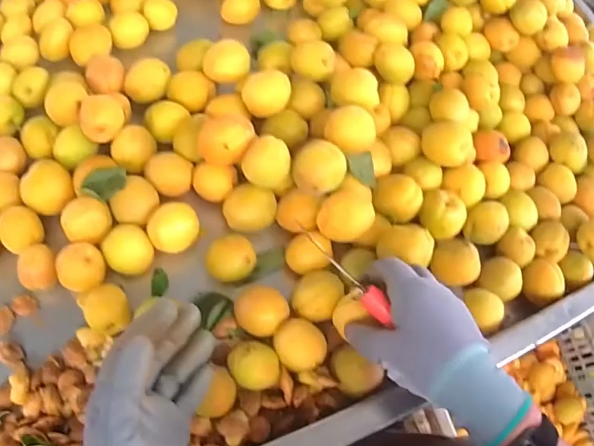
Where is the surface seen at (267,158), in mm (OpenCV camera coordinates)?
(-25, -54, 415)

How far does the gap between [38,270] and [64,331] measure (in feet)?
0.194

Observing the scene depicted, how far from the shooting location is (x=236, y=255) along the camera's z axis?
41.8cm

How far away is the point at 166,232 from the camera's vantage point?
1.344 ft

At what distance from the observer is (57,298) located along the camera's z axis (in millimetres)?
410

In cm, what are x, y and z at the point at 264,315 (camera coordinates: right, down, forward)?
(-2.7, 7.5, 39.8)

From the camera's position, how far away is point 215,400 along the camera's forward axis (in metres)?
0.361

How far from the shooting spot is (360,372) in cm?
37.9

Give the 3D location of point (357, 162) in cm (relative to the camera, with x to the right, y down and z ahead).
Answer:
(5.7, -5.8, 46.3)

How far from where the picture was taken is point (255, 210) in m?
0.431

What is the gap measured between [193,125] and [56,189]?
0.139 m

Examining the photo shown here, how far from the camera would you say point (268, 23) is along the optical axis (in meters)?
0.578

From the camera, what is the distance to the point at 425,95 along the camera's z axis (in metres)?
0.529

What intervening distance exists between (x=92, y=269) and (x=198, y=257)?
0.116 metres

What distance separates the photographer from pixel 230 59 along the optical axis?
47.9 cm

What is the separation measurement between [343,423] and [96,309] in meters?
0.219

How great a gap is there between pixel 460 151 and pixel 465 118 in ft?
0.174
